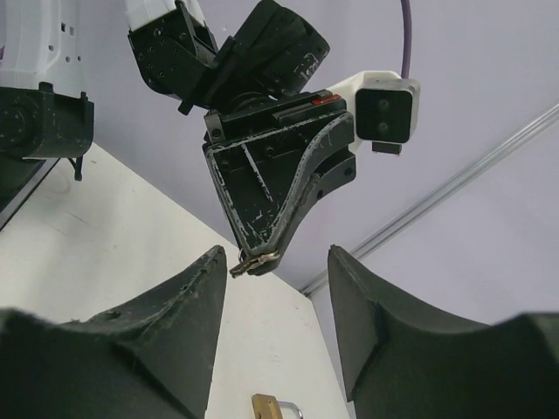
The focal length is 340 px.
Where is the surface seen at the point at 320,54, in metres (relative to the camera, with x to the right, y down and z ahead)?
(0.033, -0.131, 0.281)

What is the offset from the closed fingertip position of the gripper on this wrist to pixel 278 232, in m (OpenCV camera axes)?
(0.000, -0.007, 0.021)

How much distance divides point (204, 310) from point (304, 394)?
616 millimetres

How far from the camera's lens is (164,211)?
2.156 ft

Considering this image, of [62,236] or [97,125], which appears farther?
[97,125]

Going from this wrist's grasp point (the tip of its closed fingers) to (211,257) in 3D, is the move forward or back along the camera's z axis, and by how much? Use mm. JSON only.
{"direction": "back", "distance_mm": 24}

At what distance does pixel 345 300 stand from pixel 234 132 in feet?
0.475

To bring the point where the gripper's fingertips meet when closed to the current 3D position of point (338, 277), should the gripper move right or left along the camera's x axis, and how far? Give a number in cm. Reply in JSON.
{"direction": "right", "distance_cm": 2.2}

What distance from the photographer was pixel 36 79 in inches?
12.76

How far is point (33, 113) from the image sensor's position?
12.92 inches

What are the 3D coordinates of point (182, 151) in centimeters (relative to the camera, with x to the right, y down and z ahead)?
(-21.4, -13.2, 74.2)

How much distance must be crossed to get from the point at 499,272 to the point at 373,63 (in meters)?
0.514

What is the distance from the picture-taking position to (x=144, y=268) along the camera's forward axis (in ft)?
1.668

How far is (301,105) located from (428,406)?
0.201 metres

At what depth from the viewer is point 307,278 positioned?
1.030m

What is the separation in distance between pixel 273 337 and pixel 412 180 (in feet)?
1.748

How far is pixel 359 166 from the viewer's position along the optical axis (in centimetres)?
83.5

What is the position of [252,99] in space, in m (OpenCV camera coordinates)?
(-0.022, -0.089, 0.269)

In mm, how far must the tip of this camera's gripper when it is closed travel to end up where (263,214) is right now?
34

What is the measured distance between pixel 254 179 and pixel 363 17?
1.932 feet

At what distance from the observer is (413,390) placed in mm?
61

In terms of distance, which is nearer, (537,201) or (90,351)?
(90,351)

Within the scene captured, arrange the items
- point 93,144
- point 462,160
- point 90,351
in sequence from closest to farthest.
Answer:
point 90,351 → point 93,144 → point 462,160

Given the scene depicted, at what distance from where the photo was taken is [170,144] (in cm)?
72.8

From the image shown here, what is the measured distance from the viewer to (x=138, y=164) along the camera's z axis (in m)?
0.739

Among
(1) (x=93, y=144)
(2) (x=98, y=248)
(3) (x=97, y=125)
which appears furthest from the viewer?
(3) (x=97, y=125)

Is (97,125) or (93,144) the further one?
(97,125)
